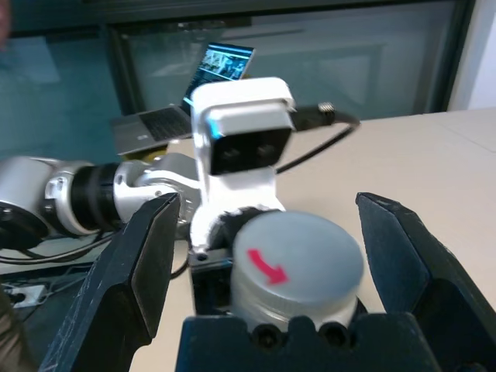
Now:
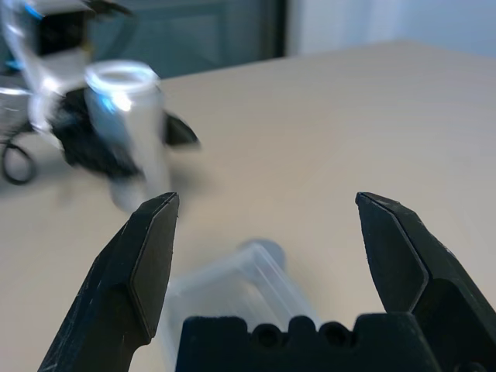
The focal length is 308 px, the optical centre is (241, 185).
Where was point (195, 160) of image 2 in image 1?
[344, 225]
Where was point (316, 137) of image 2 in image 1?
out of view
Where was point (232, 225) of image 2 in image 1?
hidden
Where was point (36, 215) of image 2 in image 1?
[179, 257]
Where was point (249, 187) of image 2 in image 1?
hidden
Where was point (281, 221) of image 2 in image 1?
hidden
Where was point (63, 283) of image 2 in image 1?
hidden
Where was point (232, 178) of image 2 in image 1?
hidden
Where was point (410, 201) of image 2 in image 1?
out of view
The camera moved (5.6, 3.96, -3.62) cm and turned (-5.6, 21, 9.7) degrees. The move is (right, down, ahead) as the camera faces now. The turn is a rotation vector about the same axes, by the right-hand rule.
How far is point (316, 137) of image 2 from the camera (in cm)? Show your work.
Same point in image 1: out of view, so can't triangulate
Depth ≈ 51.5 cm
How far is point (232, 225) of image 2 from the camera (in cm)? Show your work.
Same point in image 1: hidden, so can't triangulate
Depth ≈ 35.2 cm
